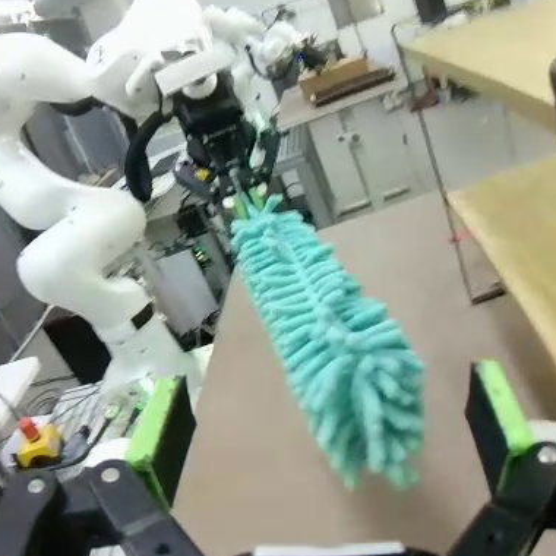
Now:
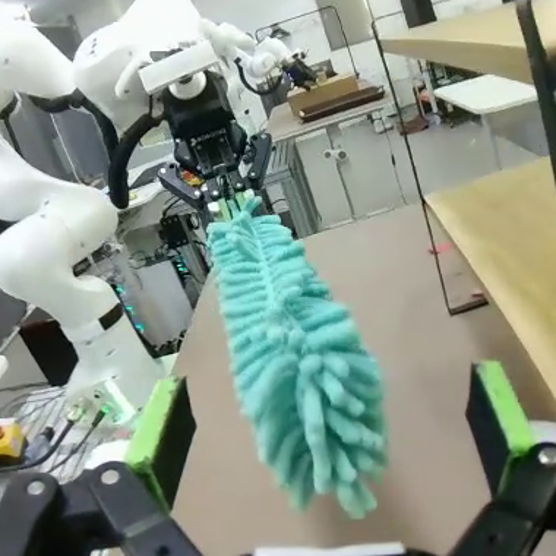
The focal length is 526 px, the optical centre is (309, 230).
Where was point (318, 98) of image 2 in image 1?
[328, 81]
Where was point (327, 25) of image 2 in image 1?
[332, 3]
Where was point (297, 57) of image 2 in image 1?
[307, 42]
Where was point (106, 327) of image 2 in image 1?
[138, 326]
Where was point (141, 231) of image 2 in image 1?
[159, 222]
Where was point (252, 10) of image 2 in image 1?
out of view
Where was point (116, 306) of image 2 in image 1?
[147, 305]
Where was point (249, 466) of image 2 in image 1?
[289, 455]
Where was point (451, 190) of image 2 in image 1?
[472, 188]
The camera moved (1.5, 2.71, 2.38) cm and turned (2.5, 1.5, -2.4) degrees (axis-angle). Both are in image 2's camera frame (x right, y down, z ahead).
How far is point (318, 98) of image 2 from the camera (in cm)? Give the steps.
Match in image 1: (328, 81)
Lens distortion: small
Corrected for the turn = (328, 81) rotated by (-2.5, -1.5, 2.4) degrees = (320, 106)
Shift in y = 106 − 98 = 8 px, too small to triangulate
Depth ≈ 224.3 cm
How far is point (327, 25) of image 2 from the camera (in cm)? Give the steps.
Match in image 1: (332, 3)
Lens distortion: too large to triangulate
Depth ≈ 512.7 cm
